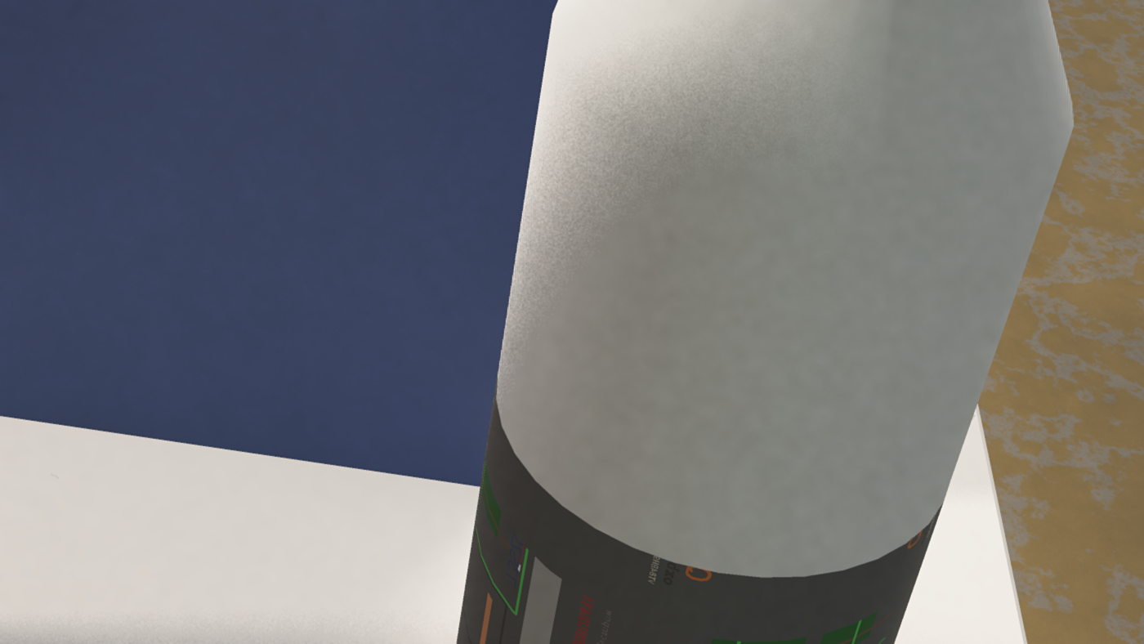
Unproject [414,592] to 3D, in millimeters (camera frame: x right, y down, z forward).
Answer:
(-44, 75, 533)

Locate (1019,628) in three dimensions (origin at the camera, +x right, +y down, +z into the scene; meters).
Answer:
(0.129, 0.089, 0.556)

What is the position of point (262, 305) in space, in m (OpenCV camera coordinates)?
(-0.086, -0.005, 0.536)

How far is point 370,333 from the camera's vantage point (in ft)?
1.77

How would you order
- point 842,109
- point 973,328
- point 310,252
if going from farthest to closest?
1. point 310,252
2. point 973,328
3. point 842,109

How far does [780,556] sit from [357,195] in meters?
0.22

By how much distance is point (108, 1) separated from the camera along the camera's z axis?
0.48 metres

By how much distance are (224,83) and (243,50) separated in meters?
0.01

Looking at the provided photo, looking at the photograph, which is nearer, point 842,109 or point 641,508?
point 842,109

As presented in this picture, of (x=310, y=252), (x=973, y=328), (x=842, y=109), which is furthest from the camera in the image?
(x=310, y=252)

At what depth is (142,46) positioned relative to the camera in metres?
0.49

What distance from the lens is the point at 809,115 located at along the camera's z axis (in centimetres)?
28.3

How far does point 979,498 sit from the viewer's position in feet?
1.97

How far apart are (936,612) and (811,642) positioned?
0.724 ft

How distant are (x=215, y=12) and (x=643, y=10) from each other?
21.5cm

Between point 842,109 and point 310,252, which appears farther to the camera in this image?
point 310,252

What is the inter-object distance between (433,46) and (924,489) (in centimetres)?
20.2

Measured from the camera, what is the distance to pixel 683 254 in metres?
0.30

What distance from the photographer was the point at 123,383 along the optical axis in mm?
556

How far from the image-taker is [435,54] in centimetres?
48.5

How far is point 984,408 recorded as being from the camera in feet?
6.64

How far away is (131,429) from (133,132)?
0.338ft
